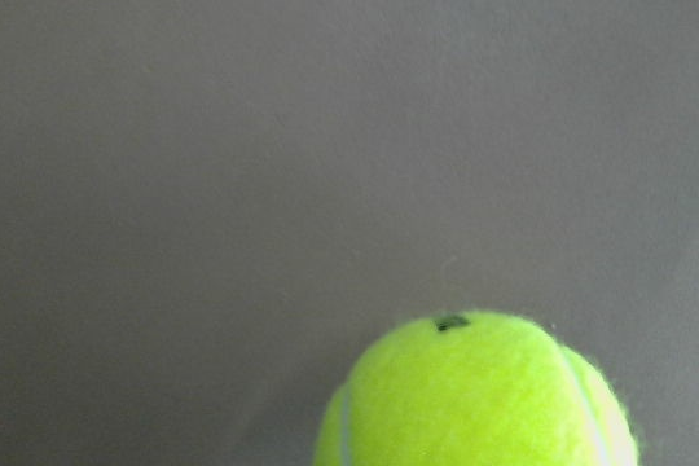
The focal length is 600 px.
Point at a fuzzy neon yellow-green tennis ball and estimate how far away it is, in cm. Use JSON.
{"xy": [467, 399], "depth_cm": 13.0}
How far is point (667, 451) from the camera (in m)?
0.204
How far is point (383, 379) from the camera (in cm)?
14.0
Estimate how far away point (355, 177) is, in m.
0.187
